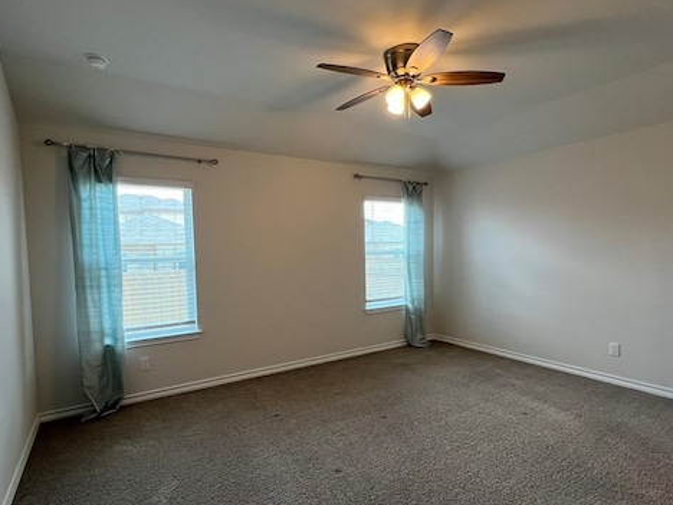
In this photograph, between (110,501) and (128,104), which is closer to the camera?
(110,501)

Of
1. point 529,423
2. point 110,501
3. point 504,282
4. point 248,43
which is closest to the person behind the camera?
point 110,501

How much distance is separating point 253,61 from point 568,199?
342cm

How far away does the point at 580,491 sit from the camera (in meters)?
2.12

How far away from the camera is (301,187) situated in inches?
174

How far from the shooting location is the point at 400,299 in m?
5.29

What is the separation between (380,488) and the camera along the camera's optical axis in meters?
2.16

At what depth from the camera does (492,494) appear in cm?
210

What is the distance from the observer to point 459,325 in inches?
211

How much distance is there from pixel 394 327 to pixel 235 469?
10.5ft

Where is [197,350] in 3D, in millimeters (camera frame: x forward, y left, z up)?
(3769, 1369, -972)

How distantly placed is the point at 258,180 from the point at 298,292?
130cm

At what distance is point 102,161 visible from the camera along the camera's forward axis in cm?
329

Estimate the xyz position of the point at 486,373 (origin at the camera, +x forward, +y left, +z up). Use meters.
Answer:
(4.16, -1.62, -1.31)

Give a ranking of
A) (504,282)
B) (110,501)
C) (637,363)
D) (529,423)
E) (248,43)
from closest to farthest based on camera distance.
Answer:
(110,501)
(248,43)
(529,423)
(637,363)
(504,282)

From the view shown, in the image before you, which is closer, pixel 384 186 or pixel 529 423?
pixel 529 423

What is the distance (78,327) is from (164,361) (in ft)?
2.60

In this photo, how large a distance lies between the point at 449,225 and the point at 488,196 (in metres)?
0.69

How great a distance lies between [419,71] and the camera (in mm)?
2466

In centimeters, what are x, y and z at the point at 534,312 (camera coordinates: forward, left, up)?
(448, -227, -71)

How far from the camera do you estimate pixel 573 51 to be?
2.69 metres

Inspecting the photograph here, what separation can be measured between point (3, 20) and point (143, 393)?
287 centimetres

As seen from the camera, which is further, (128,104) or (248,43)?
(128,104)
